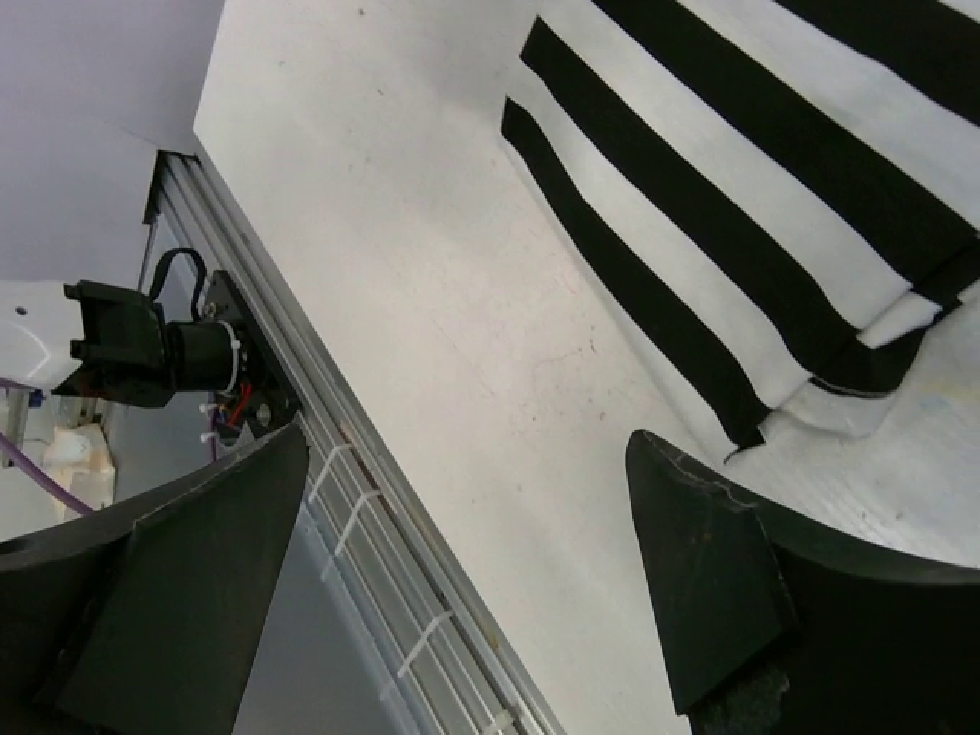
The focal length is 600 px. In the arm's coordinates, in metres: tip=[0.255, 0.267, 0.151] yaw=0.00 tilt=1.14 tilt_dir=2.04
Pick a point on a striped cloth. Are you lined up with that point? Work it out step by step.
Striped cloth: pixel (757, 167)
Where the gripper would land if lowered straight down: (704, 432)
Gap right in the image ≈ 0.032 m
Gap up in the image ≈ 0.095 m
Image right, in the arm's axes = (cos(yaw), sin(yaw)) = (cos(0.00), sin(0.00)) = (1.000, 0.000)
Image up, in the arm's axes = (-sin(yaw), cos(yaw)) = (0.000, 1.000)
Move = gap right × image right + gap up × image up = 0.032 × (1.000, 0.000) + 0.095 × (0.000, 1.000) = (0.032, 0.095) m
Target = tip + move = (0.255, 0.267) + (0.032, 0.095) = (0.287, 0.362) m
Distance to move = √(0.032² + 0.095²) = 0.100 m
Lined up (within 0.02 m)? 0.100 ≥ 0.02, so no
